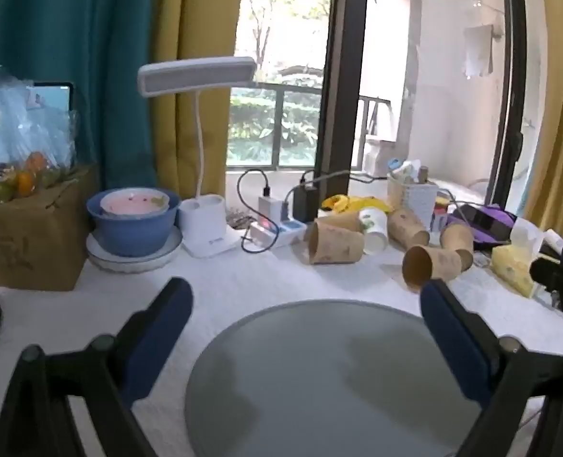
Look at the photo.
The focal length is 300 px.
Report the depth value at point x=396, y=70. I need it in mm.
2036

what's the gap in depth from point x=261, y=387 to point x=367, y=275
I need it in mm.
210

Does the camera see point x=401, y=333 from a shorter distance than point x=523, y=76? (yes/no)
yes

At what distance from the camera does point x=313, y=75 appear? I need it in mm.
2179

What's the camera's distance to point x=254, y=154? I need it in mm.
2210

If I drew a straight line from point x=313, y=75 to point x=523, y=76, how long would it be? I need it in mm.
1713

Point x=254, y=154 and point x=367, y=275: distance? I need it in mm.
1892

